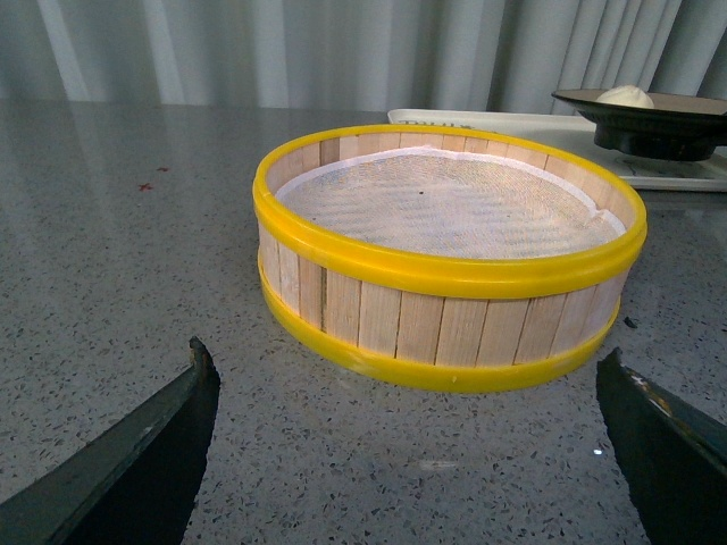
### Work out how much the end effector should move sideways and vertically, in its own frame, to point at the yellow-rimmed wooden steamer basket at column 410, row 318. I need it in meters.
0.011 m right, then 0.038 m down

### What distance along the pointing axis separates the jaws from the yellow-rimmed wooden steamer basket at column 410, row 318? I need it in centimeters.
7.6 cm

